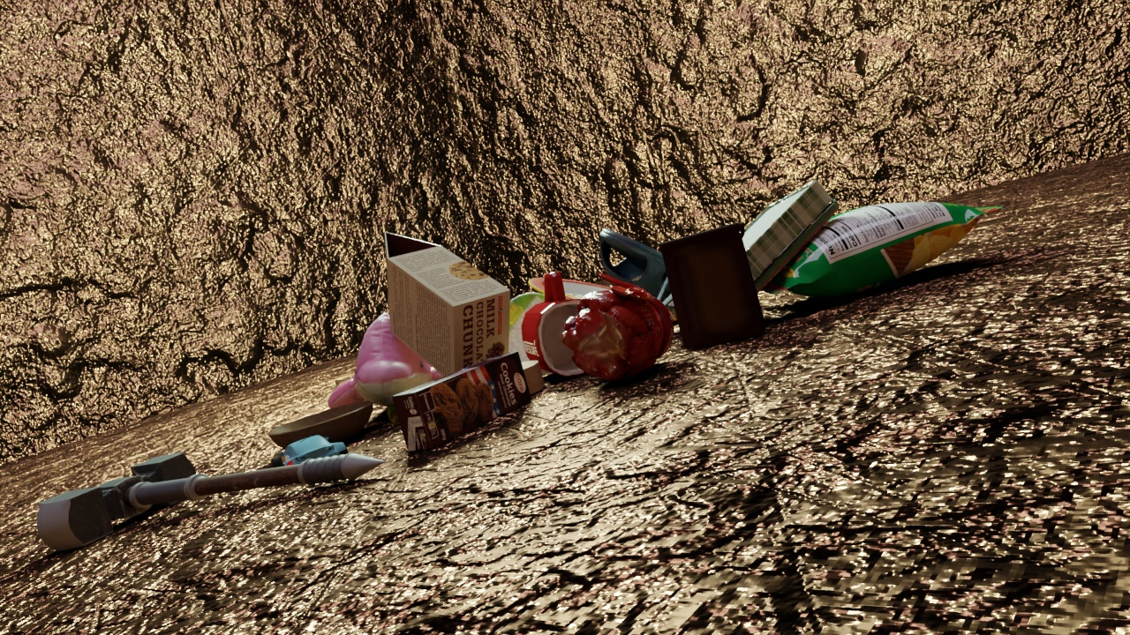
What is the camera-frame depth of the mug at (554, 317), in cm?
92.5
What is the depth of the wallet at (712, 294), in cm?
83.4
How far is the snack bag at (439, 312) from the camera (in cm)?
91.4
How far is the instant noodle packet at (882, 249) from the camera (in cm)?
94.7
